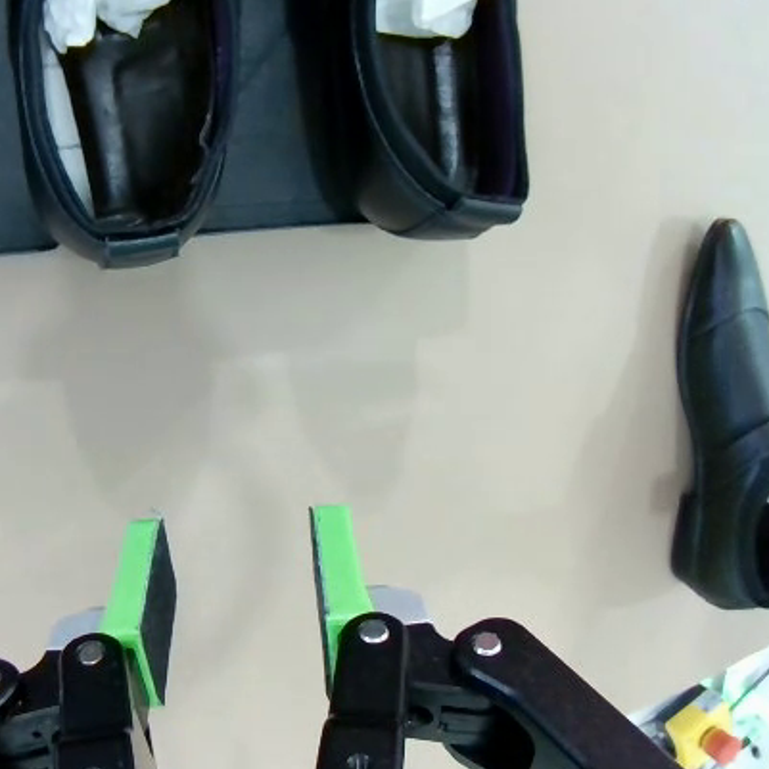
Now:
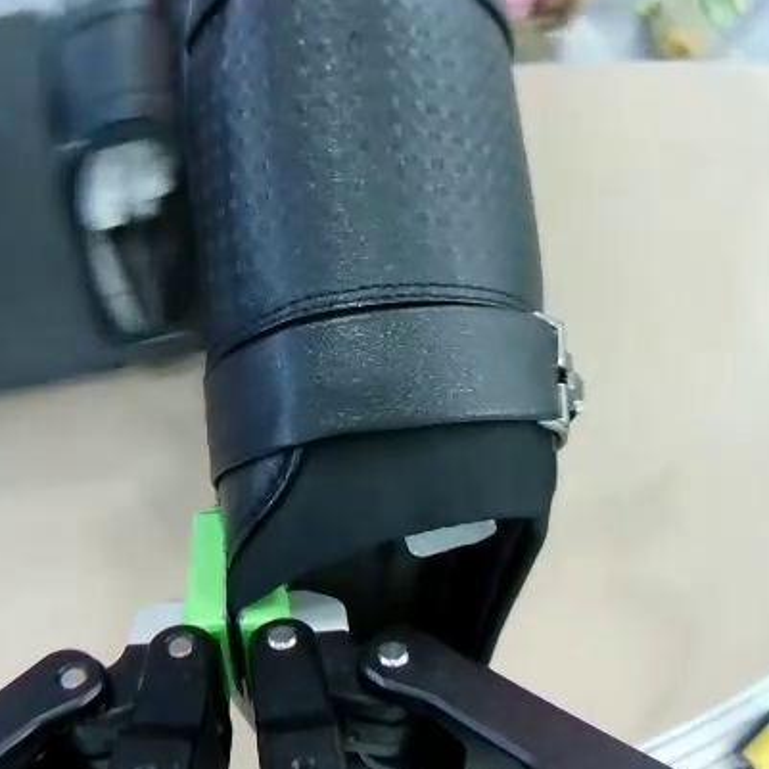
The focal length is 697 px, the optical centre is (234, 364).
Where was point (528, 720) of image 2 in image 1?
on the gripper
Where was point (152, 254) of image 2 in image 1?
[119, 97]
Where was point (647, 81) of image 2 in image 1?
[728, 4]
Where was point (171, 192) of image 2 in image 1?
[166, 4]
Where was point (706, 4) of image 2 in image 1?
out of view
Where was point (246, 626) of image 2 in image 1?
on the gripper
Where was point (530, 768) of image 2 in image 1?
on the gripper
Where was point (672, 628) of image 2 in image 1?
[645, 616]
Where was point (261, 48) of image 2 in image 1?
out of view
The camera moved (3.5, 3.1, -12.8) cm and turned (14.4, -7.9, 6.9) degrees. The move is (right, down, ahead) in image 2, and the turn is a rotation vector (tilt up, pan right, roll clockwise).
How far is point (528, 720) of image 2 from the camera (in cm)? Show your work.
Match in image 1: it moves with the camera, so can't triangulate
Depth ≈ 8.2 cm
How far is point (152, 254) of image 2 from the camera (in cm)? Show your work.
Match in image 1: (119, 97)
Lens distortion: too large to triangulate
Depth ≈ 40.1 cm
